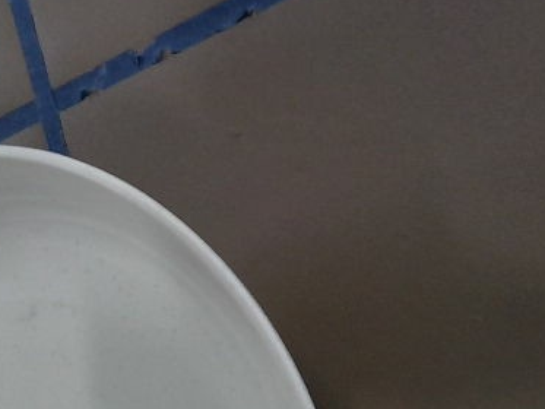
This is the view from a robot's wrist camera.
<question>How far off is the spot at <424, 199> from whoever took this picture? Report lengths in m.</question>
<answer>Somewhere near 0.213 m.</answer>
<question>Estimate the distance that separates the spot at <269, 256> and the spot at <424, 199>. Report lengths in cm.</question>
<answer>Straight line: 5.8 cm.</answer>
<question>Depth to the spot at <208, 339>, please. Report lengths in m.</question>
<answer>About 0.203 m.</answer>
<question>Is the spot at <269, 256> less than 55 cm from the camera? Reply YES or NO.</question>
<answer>YES</answer>
